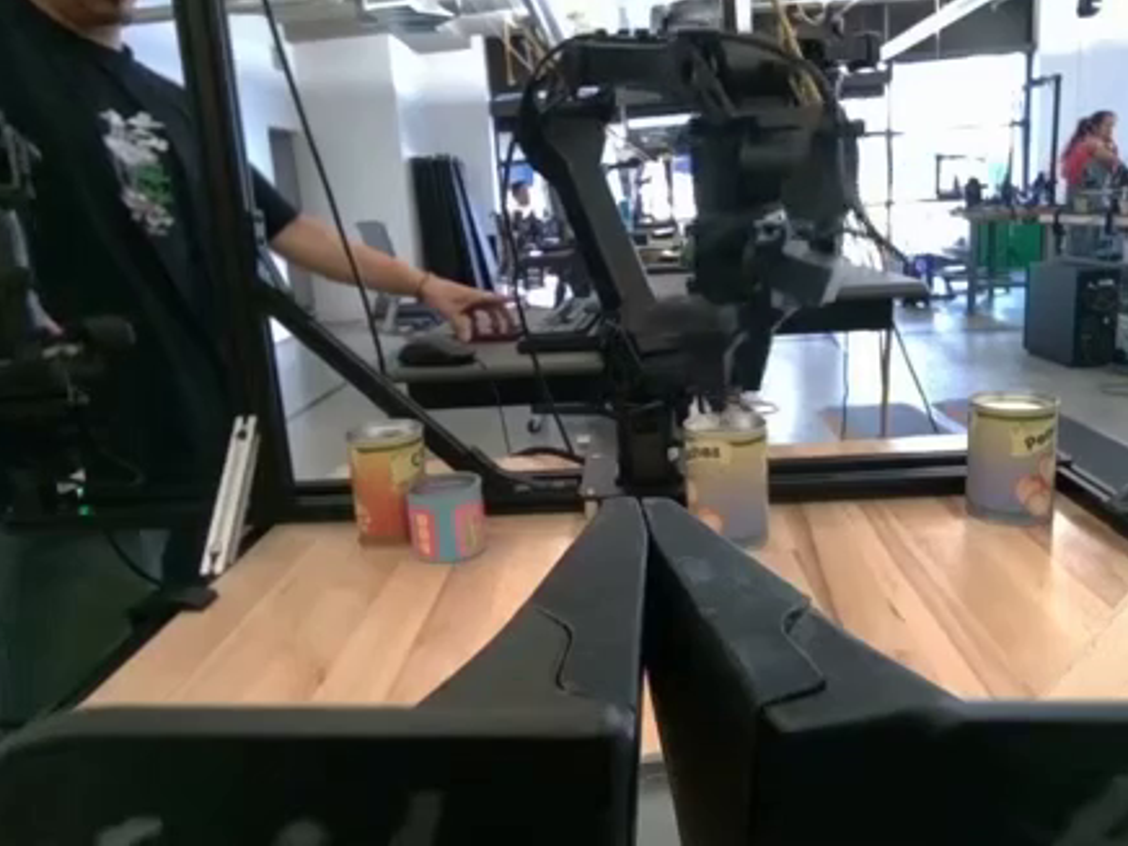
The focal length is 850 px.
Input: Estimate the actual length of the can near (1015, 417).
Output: Estimated 10.6 centimetres.
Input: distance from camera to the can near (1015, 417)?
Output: Approximately 66.6 centimetres.
